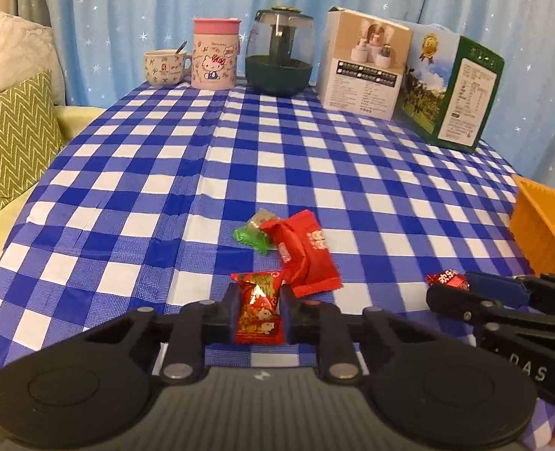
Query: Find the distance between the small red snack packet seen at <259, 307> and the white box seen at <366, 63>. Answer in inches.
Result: I get 17.1 in.
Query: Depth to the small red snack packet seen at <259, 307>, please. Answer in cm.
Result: About 14.2 cm.
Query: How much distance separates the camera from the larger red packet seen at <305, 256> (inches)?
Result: Close to 7.1 in.
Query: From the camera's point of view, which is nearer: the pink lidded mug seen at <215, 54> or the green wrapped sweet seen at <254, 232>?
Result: It looks like the green wrapped sweet is nearer.
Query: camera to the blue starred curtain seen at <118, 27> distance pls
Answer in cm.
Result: I'd say 67.7 cm.
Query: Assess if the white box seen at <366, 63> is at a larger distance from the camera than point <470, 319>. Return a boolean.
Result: True
